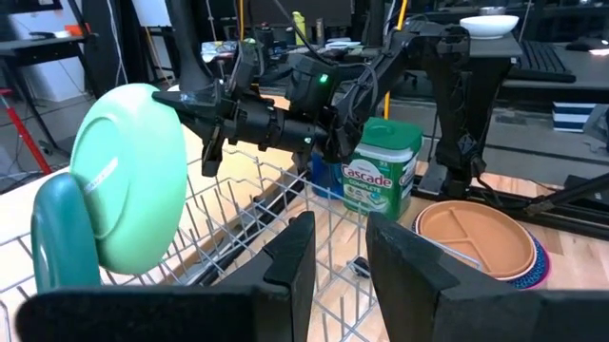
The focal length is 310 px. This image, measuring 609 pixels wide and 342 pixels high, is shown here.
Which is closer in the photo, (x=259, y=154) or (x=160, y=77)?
(x=259, y=154)

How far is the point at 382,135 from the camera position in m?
0.655

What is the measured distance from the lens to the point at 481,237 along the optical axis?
57.4cm

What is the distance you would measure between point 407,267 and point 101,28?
15.652 feet

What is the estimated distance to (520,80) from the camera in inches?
35.75

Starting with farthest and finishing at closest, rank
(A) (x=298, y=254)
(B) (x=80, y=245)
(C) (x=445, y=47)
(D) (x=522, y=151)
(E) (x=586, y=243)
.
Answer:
(D) (x=522, y=151)
(E) (x=586, y=243)
(C) (x=445, y=47)
(B) (x=80, y=245)
(A) (x=298, y=254)

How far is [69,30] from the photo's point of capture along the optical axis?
2.452 m

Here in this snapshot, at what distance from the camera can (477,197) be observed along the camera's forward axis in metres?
0.725

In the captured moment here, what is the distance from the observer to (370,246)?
10.1 cm

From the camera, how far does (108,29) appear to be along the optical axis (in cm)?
377.0

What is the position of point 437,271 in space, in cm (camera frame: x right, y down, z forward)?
(2.7, 2.0, 6.4)

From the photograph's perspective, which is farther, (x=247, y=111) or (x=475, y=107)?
(x=475, y=107)

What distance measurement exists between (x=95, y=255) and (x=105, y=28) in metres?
4.477

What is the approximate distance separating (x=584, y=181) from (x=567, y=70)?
16.89 inches

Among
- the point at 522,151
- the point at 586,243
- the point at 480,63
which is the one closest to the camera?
the point at 586,243

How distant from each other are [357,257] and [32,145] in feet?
11.085

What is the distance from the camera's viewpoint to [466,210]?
0.634 metres

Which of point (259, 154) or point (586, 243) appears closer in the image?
point (586, 243)

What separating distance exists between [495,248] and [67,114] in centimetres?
458.4

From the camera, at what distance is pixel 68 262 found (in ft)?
1.147

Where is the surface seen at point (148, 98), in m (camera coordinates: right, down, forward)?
(-0.188, -0.090, 0.363)

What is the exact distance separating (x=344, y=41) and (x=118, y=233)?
8.558ft

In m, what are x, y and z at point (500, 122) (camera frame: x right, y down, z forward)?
(2.027, -0.550, 3.209)
